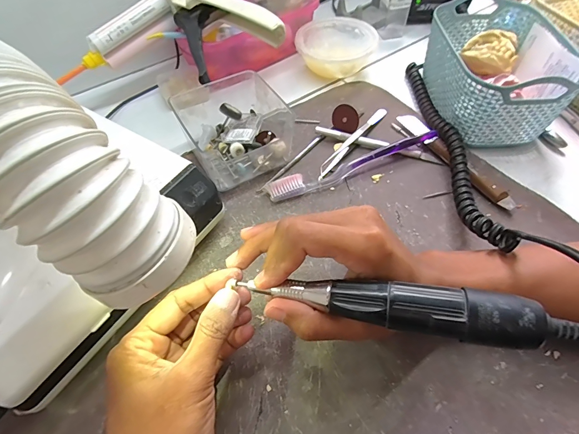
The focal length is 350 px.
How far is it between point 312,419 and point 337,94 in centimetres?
35.4

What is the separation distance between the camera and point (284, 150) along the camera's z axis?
35.4 centimetres

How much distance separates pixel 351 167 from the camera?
0.35 m

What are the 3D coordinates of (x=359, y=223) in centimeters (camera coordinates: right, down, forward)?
(4.3, 0.4, 20.9)

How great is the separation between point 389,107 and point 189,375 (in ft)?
1.17

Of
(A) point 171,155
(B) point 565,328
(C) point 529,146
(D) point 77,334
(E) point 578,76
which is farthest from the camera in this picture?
(C) point 529,146

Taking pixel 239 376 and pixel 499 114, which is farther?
pixel 499 114

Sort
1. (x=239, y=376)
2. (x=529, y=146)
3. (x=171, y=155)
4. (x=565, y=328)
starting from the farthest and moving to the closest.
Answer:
(x=529, y=146) > (x=171, y=155) > (x=239, y=376) > (x=565, y=328)

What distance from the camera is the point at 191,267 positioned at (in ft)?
0.98

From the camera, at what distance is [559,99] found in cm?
31.9

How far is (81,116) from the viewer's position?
5.99 inches

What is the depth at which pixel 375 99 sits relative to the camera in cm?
42.6

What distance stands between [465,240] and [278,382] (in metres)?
0.20

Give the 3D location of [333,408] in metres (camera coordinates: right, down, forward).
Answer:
(0.030, 0.131, 0.236)

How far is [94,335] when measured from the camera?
0.23 meters

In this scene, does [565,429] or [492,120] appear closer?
[565,429]

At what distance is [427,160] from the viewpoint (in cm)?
36.5

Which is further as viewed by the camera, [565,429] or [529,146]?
[529,146]

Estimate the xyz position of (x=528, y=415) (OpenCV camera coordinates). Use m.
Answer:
(0.160, 0.133, 0.232)

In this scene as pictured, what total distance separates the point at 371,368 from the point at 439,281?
0.08 metres

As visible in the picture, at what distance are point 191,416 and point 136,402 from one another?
3.1 centimetres

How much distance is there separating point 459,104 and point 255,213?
0.761 ft

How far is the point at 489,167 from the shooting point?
36.1 cm
